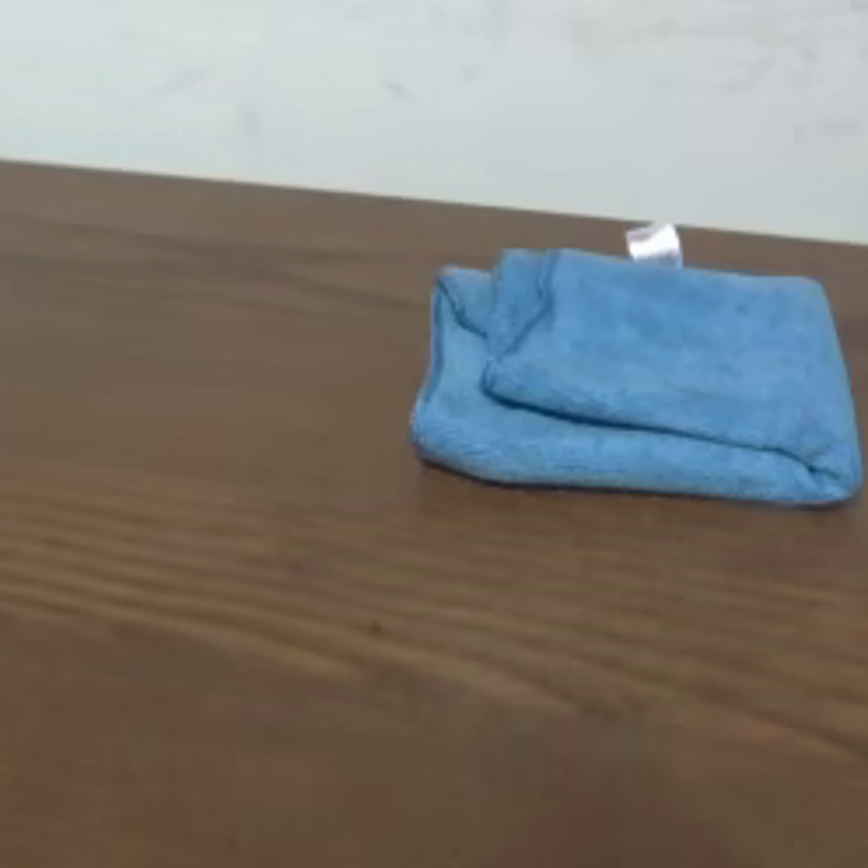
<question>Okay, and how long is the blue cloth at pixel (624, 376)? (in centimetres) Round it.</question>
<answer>~15 centimetres</answer>
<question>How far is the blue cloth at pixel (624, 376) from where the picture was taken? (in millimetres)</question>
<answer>~417 millimetres</answer>
